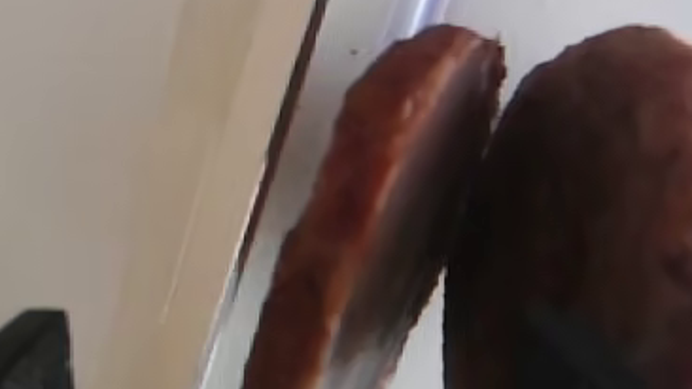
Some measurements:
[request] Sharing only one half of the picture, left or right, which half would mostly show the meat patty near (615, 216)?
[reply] right
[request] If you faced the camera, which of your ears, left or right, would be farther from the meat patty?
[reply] right
